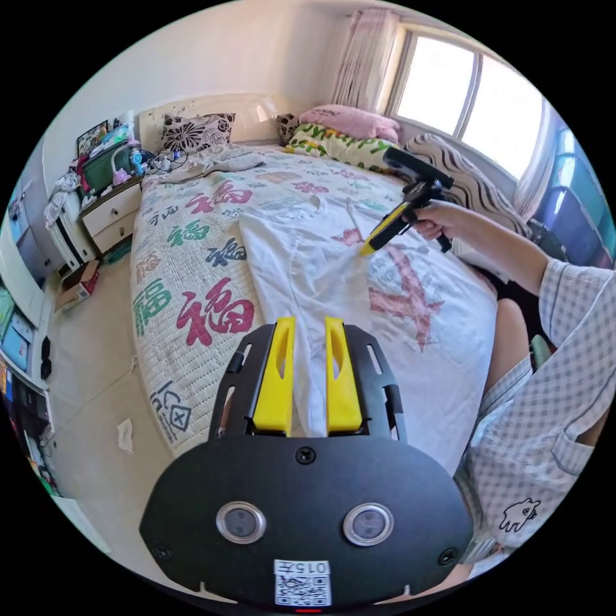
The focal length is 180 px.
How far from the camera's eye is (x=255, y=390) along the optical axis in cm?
7.1

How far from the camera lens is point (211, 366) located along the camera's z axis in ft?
0.642

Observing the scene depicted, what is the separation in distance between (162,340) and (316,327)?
228 millimetres

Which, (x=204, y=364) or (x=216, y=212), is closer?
(x=204, y=364)

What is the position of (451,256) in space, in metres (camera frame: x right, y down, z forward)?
(0.442, -0.176, 0.445)

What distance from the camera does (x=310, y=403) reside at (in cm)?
18.9

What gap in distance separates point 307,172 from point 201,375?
35.22 inches

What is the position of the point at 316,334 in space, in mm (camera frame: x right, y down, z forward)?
(7, 31, 247)

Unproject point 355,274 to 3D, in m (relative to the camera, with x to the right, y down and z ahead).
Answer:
(0.081, -0.070, 0.318)

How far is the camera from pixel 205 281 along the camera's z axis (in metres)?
0.273

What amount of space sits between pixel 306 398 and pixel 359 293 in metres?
0.189

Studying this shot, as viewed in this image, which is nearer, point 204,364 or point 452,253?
point 204,364

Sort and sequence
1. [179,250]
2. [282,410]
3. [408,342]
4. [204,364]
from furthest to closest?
[179,250] > [408,342] > [204,364] > [282,410]

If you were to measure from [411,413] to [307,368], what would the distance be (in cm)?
15.2

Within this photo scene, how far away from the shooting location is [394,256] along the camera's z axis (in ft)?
1.218

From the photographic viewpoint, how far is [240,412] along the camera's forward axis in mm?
62

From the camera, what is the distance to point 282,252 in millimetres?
326

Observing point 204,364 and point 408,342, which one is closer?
point 204,364

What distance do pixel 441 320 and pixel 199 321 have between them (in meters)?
0.413

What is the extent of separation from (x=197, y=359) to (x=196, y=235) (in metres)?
0.304

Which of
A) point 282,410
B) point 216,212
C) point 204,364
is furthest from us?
point 216,212

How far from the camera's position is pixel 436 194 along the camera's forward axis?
212 mm

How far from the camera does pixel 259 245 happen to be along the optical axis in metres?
0.332
